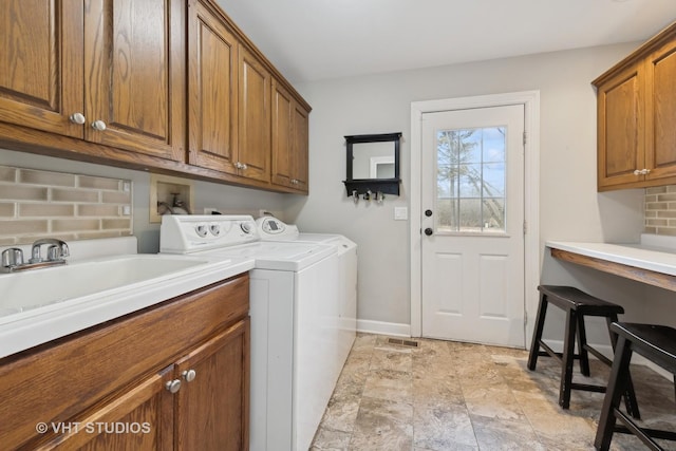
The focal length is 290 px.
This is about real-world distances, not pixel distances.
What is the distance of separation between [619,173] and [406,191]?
1479mm

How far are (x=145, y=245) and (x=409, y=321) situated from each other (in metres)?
2.12

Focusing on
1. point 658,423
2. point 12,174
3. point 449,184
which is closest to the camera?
point 12,174

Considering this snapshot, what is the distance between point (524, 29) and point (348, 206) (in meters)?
1.84

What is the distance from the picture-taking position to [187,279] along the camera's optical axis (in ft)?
2.81

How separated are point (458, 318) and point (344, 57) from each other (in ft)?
7.89

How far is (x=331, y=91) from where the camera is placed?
273 cm

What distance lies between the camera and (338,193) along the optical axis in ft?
8.95

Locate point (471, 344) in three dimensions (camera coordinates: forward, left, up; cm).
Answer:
(242, -113, -101)

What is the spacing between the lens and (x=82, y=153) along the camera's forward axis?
0.87 m

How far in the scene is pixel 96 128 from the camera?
34.5 inches

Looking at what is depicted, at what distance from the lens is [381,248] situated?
2.64 metres

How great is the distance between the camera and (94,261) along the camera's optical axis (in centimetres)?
108

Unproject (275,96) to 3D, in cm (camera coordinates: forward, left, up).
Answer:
(204, 45, 92)

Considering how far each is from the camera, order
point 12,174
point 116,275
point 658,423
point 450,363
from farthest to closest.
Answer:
point 450,363, point 658,423, point 116,275, point 12,174

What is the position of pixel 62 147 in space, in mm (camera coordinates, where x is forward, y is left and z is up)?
(816, 785, 223)

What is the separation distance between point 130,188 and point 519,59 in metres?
2.90

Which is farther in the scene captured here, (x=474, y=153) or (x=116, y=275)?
(x=474, y=153)

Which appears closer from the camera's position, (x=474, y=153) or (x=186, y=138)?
(x=186, y=138)

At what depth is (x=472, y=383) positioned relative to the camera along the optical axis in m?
1.85

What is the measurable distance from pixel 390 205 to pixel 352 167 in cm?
50

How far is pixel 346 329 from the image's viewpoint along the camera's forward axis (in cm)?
210
